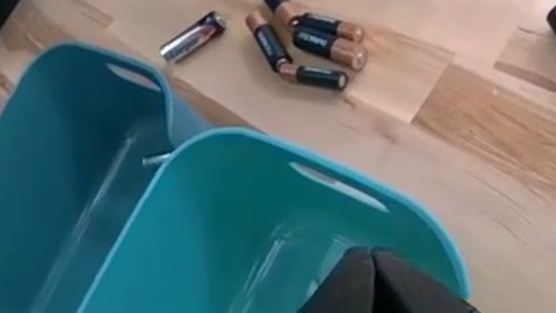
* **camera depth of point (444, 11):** 27 cm.
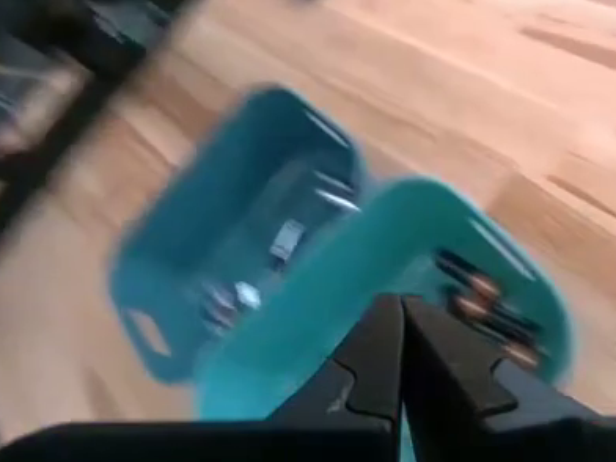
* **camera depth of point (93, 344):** 51 cm.
